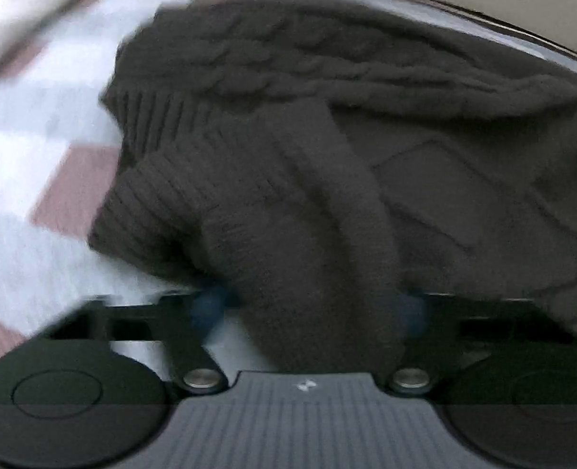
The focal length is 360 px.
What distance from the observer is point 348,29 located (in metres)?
0.223

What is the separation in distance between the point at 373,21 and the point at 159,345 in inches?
9.71

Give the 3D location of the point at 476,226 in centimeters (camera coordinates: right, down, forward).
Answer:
(10.6, -0.3, 18.6)

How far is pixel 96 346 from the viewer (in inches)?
2.80

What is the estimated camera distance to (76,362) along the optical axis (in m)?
0.065

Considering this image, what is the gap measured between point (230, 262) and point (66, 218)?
0.394 feet

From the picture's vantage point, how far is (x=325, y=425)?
0.054 metres

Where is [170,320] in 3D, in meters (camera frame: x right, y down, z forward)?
(-0.031, 0.023, 0.091)

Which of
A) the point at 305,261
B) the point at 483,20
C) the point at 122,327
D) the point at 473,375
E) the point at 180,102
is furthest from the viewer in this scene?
the point at 483,20

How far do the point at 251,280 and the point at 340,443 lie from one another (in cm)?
9.9

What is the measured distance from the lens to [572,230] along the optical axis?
0.183 meters

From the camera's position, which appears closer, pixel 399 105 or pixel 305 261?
pixel 305 261

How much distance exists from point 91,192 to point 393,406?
20.8cm

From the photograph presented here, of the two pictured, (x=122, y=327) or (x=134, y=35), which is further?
(x=134, y=35)

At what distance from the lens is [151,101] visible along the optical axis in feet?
0.642

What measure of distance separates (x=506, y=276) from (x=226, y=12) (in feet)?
0.839

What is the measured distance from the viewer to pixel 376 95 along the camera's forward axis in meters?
0.209

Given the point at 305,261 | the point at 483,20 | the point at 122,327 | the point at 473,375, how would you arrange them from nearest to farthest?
the point at 473,375 < the point at 122,327 < the point at 305,261 < the point at 483,20

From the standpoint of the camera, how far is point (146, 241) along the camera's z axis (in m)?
0.161

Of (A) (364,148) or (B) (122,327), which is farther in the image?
(A) (364,148)

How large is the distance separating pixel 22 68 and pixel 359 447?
41.6cm

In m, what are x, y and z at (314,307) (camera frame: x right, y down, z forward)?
(0.010, 0.029, 0.142)

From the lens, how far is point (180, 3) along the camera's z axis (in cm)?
32.9
